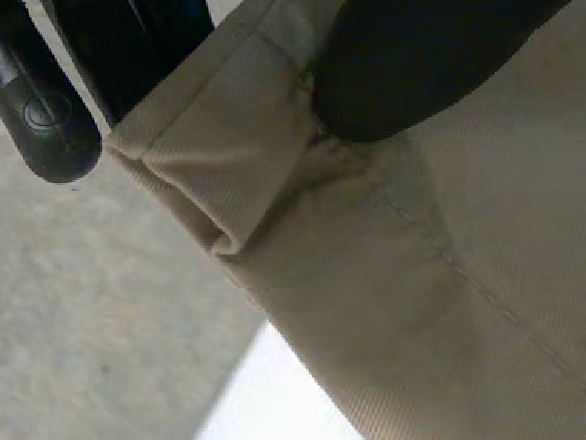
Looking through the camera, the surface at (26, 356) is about 484 mm away.
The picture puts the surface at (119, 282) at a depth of 511 mm.
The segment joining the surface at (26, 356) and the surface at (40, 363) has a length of 13 mm.
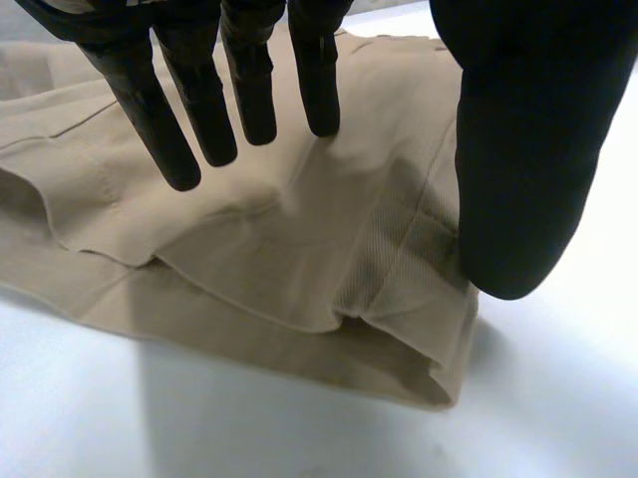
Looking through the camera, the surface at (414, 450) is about 150 mm away.
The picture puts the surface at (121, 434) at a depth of 161 mm.
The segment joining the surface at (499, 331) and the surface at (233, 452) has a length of 125 mm.
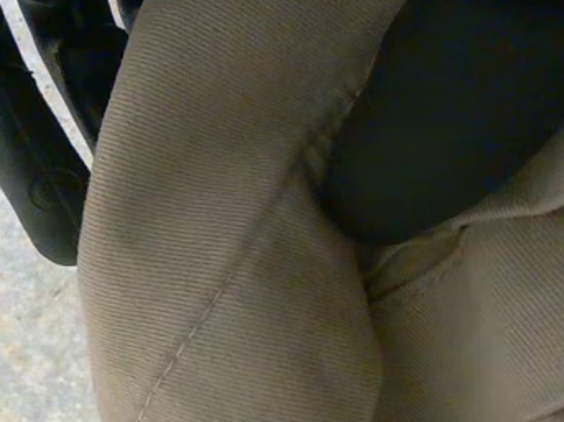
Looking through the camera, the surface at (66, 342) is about 555 mm away.
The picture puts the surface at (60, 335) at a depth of 554 mm.
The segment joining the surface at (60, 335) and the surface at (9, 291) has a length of 59 mm.
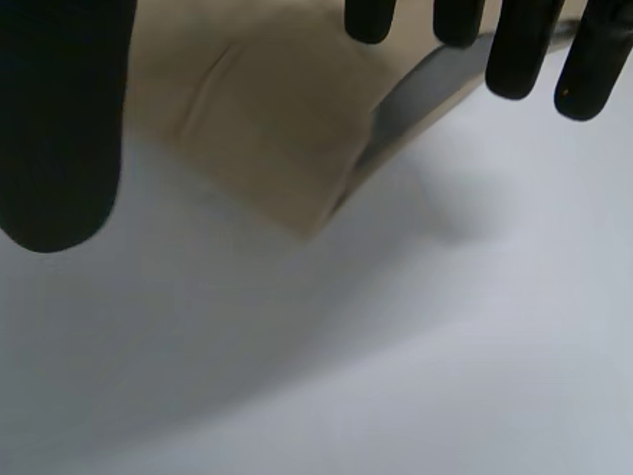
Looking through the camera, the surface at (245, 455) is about 131 mm away.
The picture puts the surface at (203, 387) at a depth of 132 mm.
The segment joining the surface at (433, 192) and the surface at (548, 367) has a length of 73 mm.
